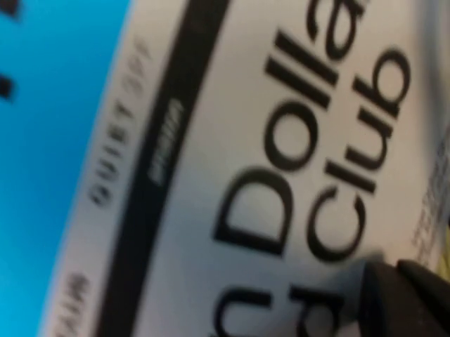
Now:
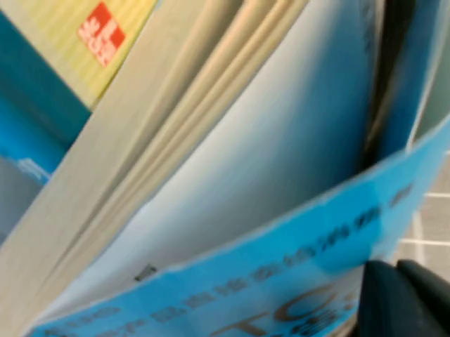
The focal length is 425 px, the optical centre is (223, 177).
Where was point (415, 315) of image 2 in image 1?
on the gripper
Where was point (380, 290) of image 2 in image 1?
on the gripper
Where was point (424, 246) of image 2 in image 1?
out of view
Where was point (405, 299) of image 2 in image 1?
on the gripper
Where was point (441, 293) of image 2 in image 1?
on the gripper
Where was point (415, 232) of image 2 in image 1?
out of view
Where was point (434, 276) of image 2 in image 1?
on the gripper
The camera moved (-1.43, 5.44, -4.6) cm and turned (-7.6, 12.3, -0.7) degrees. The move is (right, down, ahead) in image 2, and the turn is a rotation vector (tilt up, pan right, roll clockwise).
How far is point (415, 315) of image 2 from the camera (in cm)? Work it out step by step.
Same point in image 1: it moves with the camera, so can't triangulate
Depth by eye ≈ 8.6 cm
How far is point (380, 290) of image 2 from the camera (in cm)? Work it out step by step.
Same point in image 1: it moves with the camera, so can't triangulate
Depth by eye ≈ 10.0 cm
